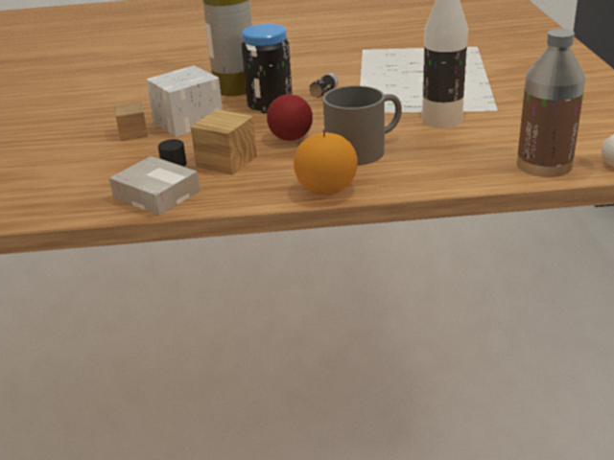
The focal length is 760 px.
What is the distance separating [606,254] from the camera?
78.90 inches

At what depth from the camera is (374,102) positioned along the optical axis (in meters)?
1.046

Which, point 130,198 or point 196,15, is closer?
point 130,198

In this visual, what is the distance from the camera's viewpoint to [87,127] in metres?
1.184

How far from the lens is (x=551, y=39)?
2.963ft

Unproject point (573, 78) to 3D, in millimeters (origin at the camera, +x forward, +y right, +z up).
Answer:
(907, 315, 180)

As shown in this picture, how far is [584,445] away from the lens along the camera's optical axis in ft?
4.814

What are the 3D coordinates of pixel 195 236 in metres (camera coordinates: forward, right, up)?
(0.942, -0.139, -0.008)

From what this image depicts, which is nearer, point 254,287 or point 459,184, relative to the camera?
point 459,184

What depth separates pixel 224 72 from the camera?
1.243 meters

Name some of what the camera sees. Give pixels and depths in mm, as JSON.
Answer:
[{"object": "battery", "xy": [323, 84], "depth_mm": 1228}, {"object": "jar", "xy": [266, 65], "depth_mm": 1146}, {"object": "mug", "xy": [360, 120], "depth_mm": 990}, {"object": "cube", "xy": [224, 142], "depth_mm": 999}]

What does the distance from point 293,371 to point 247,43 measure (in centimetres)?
80.5

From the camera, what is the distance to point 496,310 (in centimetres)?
182.7

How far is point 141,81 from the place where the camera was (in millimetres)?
1346

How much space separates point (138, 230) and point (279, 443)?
0.731 m

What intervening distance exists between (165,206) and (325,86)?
0.409 metres

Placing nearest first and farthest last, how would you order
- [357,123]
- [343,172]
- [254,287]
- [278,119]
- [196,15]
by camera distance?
[343,172]
[357,123]
[278,119]
[196,15]
[254,287]

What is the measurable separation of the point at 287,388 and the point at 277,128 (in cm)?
74.7
